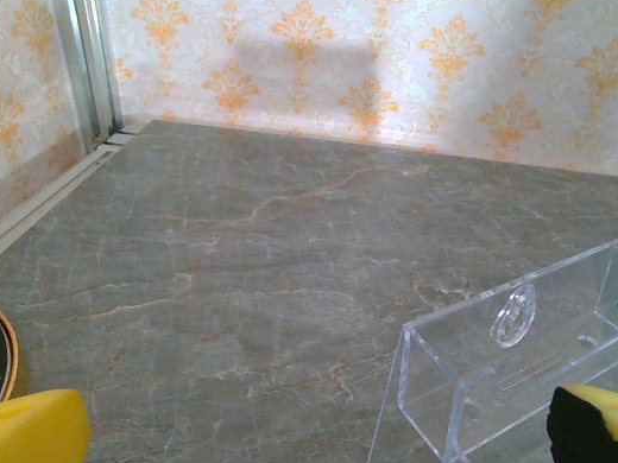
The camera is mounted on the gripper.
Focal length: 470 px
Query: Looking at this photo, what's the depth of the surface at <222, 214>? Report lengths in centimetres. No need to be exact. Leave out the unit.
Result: 35
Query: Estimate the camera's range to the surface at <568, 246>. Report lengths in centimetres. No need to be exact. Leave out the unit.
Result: 35
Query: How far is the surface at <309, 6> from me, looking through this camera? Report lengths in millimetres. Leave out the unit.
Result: 440
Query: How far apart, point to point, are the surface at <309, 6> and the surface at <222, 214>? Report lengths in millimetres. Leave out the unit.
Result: 226
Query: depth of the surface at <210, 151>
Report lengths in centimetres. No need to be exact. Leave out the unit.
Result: 44
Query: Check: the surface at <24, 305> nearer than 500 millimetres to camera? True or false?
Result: true
